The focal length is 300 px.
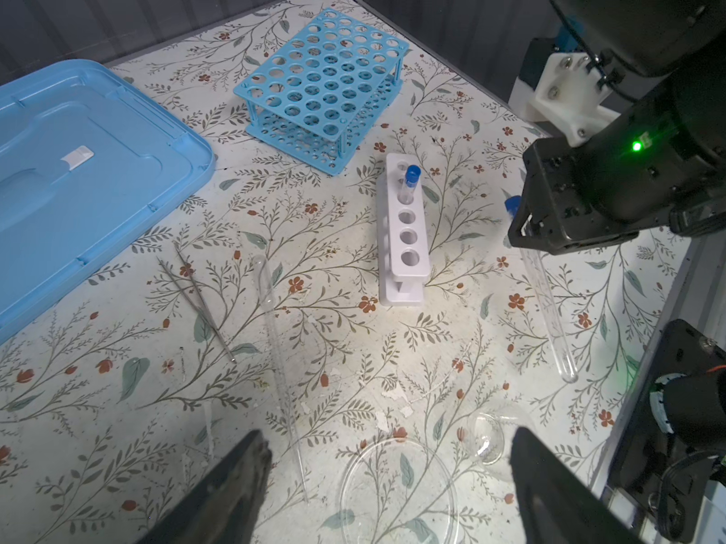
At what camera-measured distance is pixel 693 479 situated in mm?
244

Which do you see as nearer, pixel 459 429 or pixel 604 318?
pixel 459 429

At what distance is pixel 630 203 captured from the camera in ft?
0.524

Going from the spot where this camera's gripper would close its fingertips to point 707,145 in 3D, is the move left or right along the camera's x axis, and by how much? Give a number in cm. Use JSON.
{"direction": "right", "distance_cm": 14.2}

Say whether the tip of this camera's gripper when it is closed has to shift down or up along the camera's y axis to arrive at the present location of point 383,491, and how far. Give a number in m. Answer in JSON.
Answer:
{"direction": "down", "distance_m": 0.115}

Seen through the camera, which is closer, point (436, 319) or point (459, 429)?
point (459, 429)

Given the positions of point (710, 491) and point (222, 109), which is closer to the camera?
point (710, 491)

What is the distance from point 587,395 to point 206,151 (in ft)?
1.566

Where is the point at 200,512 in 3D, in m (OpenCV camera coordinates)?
(-0.034, 0.047, 0.067)

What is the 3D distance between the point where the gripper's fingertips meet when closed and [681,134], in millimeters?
181

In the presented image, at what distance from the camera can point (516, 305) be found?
32.0cm

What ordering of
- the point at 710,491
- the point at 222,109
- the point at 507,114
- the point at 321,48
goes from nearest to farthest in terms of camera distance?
the point at 710,491
the point at 321,48
the point at 222,109
the point at 507,114

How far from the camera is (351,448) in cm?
25.9

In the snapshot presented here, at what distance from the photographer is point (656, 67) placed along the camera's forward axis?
0.114 m

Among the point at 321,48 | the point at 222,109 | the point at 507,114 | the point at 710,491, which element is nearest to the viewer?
the point at 710,491

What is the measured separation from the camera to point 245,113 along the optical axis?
0.413 metres

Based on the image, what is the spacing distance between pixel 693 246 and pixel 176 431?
618 millimetres

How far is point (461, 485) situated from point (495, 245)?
233 mm

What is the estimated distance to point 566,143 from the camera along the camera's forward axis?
0.616ft

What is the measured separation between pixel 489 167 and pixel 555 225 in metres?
0.256

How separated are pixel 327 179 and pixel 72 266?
0.257 metres

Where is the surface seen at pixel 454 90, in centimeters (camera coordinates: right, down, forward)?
(14.4, -26.4, 46.5)

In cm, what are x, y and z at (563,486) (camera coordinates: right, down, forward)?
(4.6, 4.6, 6.6)

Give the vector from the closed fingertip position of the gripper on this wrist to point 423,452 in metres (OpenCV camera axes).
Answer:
(0.045, 0.095, 0.166)

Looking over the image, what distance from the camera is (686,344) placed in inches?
11.85

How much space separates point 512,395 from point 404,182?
217mm

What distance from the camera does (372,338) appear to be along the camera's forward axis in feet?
0.978
